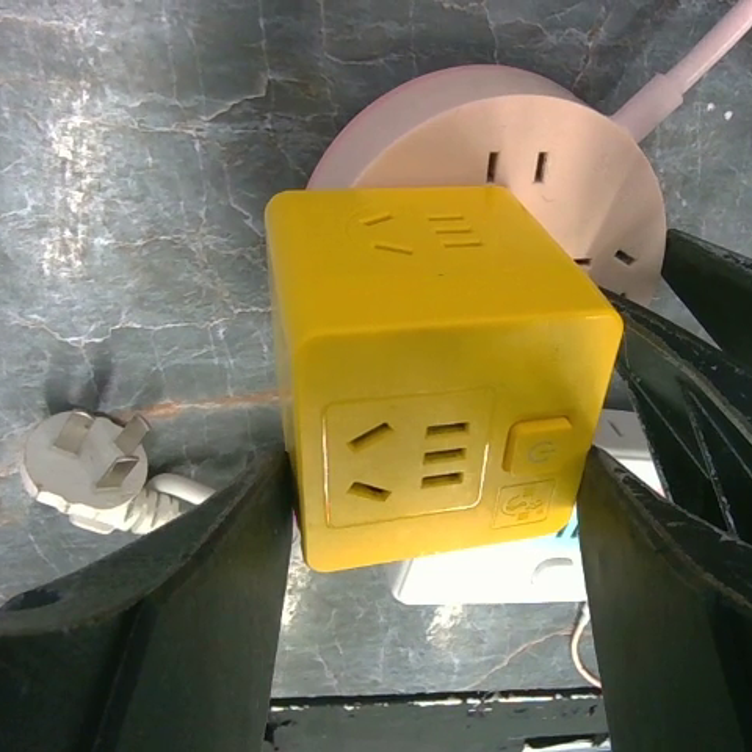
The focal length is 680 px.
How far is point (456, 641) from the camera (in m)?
0.321
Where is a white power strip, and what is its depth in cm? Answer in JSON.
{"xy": [525, 571], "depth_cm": 25.2}
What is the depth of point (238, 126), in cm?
17.1
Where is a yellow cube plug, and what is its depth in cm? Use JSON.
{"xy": [447, 328], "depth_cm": 10.9}
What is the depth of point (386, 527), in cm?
13.2
